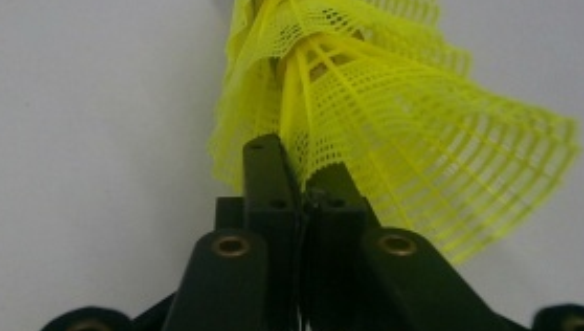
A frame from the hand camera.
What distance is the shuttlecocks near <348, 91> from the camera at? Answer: Approximately 9.5 cm
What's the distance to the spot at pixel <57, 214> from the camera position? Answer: Approximately 11.8 cm
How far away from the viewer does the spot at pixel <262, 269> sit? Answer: Approximately 6.5 cm
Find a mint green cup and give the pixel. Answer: No mint green cup in this image
